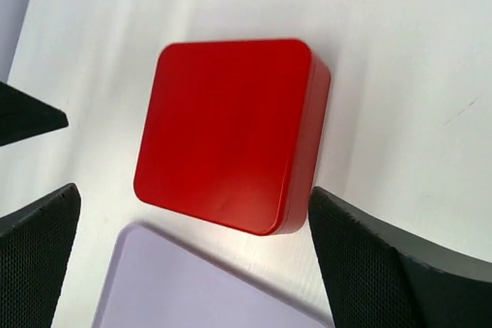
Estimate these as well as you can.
How much left-right adjustment before the fingers are lined up with the red box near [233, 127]?
3.5 cm right
Please estimate the fingertips' distance from the lilac tray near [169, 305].
~34.9 cm
Report the depth value at the red box.
~37.0 cm
